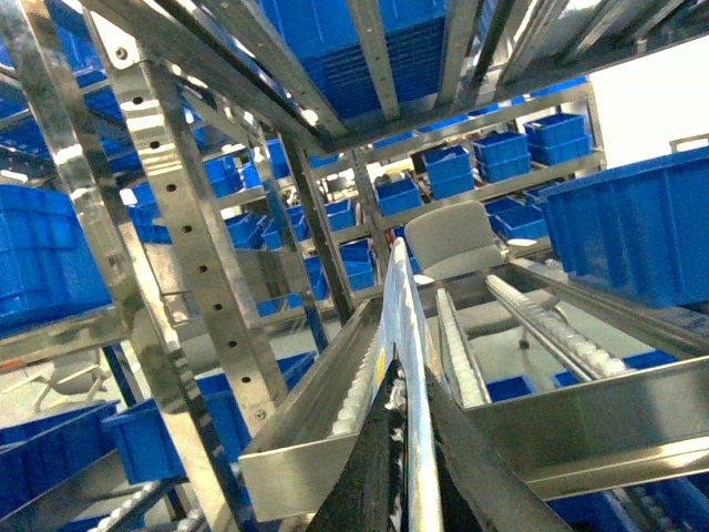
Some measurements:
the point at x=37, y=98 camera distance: 49.3 cm
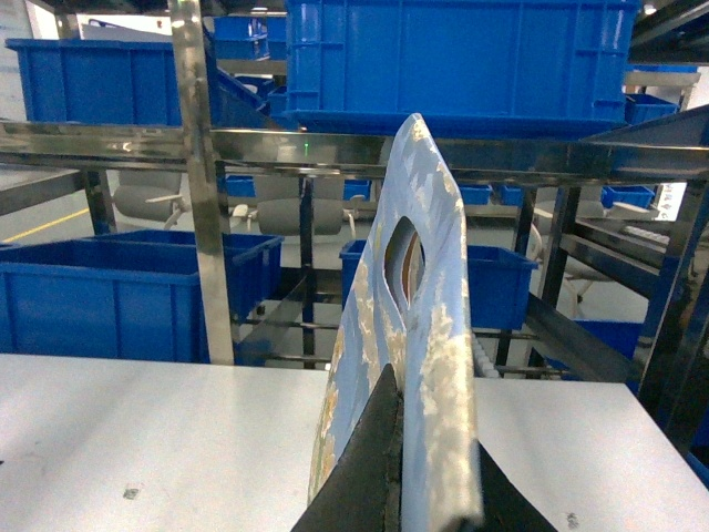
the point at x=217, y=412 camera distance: 59.3 cm
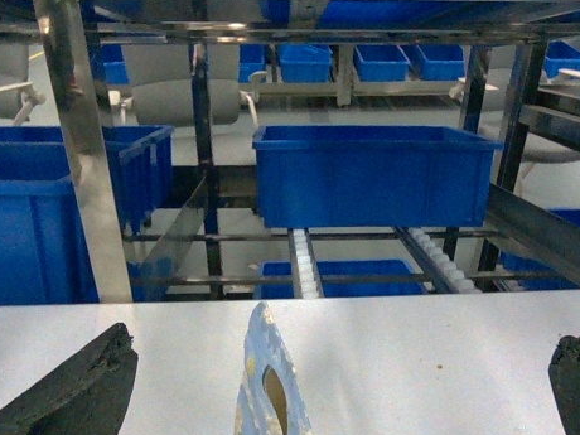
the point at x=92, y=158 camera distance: 48.9 cm
